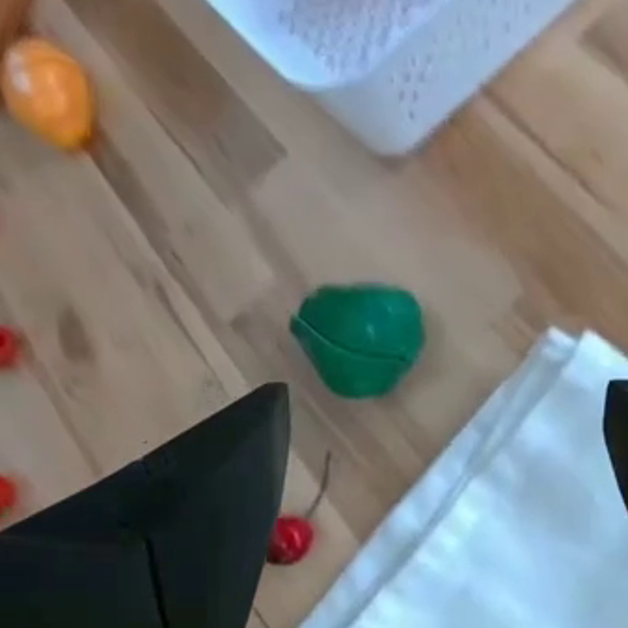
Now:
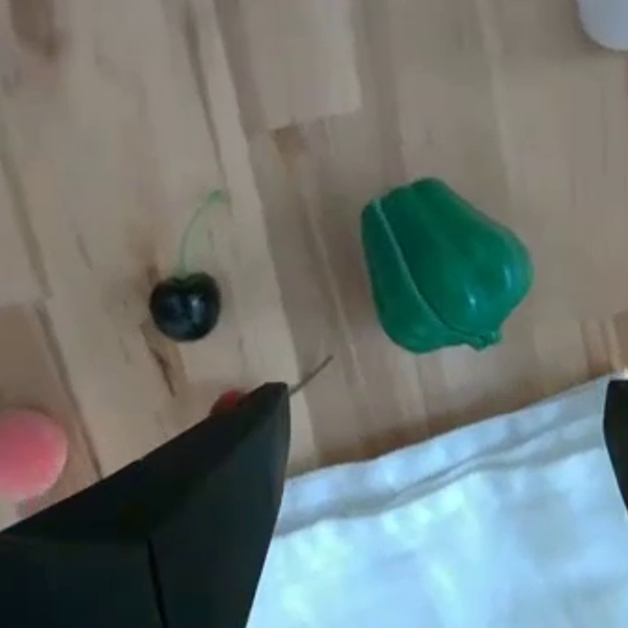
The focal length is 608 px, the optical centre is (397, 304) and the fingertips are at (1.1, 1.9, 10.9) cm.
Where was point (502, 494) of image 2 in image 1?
[501, 483]
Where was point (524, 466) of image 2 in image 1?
[501, 448]
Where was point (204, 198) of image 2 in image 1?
[202, 387]
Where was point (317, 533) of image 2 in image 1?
[378, 606]
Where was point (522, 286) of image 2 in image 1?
[408, 310]
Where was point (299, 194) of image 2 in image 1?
[263, 355]
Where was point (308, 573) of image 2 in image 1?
out of view
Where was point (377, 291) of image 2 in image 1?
[319, 368]
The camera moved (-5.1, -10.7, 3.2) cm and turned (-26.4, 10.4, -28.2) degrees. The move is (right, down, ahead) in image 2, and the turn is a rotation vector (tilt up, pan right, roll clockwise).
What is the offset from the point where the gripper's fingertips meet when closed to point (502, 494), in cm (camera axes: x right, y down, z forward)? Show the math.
Same point in image 1: (501, 483)
Lens distortion: small
With the camera's turn undone = (501, 483) rotated by (26.4, -10.4, 28.2) degrees = (365, 207)
Shift in y = 207 − 494 = -287 px
Pixels from centre = 207 − 304 = -97 px
Depth = (focal length × move down − pixels from centre × move ahead) ÷ shift = (608 × (-10.7) − (-97) × 3.2) ÷ (-287) = (-6505.6 − (-310.4)) ÷ (-287) = -6195.2 ÷ (-287) = 21.6 cm
Right of the camera = (x − centre x) × depth ÷ focal length = (502 − 397) × 21.6 ÷ 608 = 3.7 cm
Down from the camera = (y − centre y) × depth ÷ focal length = (494 − 304) × 21.6 ÷ 608 = 6.8 cm
From the fingertips = (right, down, depth) − fingertips = (3.7, 6.8, 21.6) − (1.1, 1.9, 10.9) = (2.6, 4.9, 10.7) cm
Would closing now pinch that exact spot? no
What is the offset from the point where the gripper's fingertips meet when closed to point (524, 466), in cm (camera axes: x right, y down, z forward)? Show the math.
Same point in image 1: (501, 448)
Lens distortion: small
With the camera's turn undone = (501, 448) rotated by (26.4, -10.4, 28.2) degrees = (381, 178)
Shift in y = 178 − 466 = -288 px
Pixels from centre = 178 − 304 = -126 px
Depth = (focal length × move down − pixels from centre × move ahead) ÷ shift = (608 × (-10.7) − (-126) × 3.2) ÷ (-288) = (-6505.6 − (-403.2)) ÷ (-288) = -6102.4 ÷ (-288) = 21.2 cm
Right of the camera = (x − centre x) × depth ÷ focal length = (524 − 397) × 21.2 ÷ 608 = 4.4 cm
Down from the camera = (y − centre y) × depth ÷ focal length = (466 − 304) × 21.2 ÷ 608 = 5.6 cm
From the fingertips = (right, down, depth) − fingertips = (4.4, 5.6, 21.2) − (1.1, 1.9, 10.9) = (3.3, 3.7, 10.3) cm
Would closing now pinch that exact spot? no
